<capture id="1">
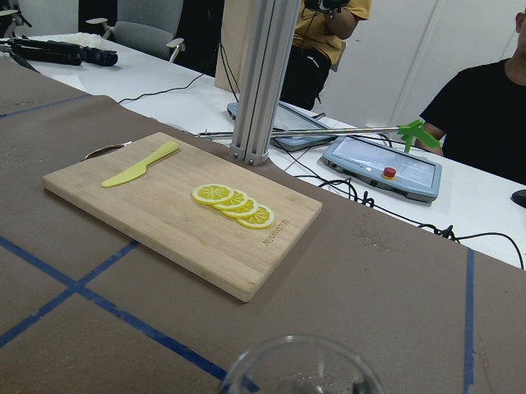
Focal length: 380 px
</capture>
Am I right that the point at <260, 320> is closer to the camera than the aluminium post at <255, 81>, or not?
yes

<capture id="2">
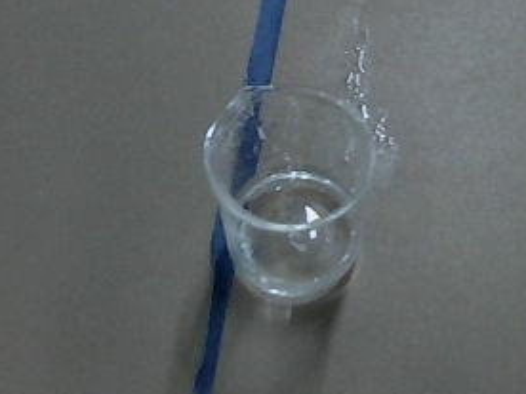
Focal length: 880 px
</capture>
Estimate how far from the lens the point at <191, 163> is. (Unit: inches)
about 13 in

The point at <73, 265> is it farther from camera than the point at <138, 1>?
no

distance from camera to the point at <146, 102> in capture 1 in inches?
about 44 in

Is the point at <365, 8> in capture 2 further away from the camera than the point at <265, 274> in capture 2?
yes

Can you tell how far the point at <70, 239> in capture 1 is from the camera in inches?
about 18 in

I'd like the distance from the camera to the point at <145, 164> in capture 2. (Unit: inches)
about 13 in

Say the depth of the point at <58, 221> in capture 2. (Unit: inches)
about 12 in

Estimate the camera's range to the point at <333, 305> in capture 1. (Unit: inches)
about 17 in

